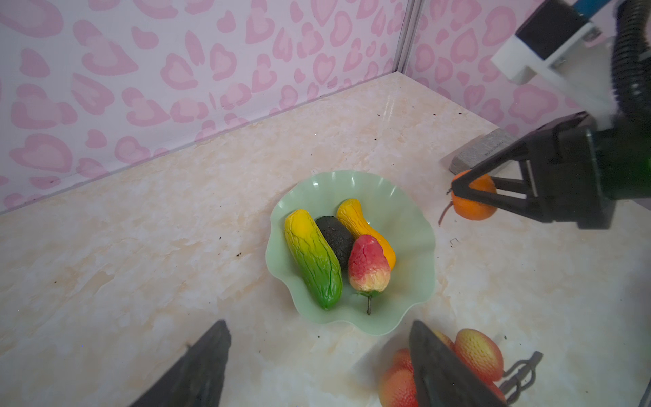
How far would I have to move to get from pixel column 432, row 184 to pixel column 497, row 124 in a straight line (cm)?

~35.6 centimeters.

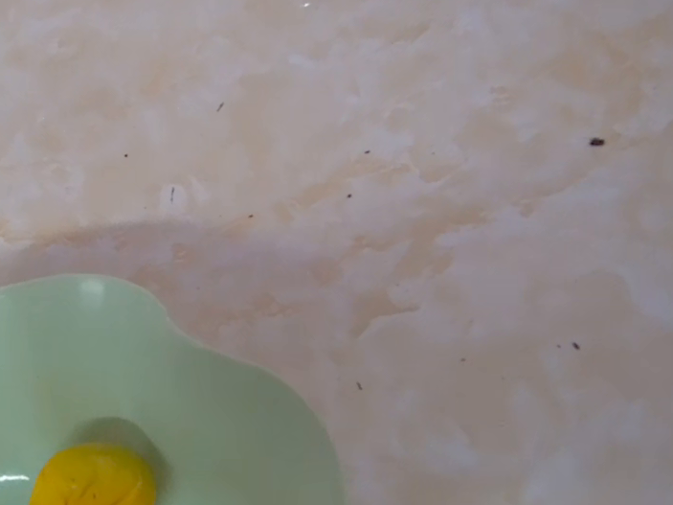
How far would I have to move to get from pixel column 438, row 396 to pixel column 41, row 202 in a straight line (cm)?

~19.1 centimeters.

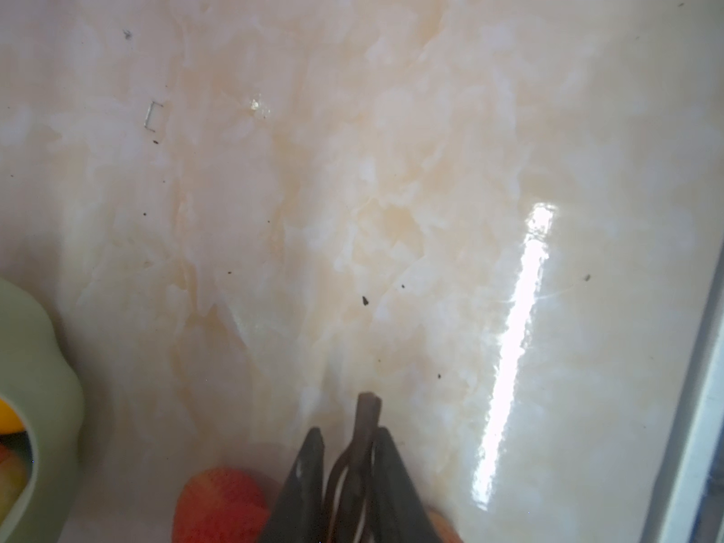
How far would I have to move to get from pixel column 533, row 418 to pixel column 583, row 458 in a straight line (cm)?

~2.2 centimeters.

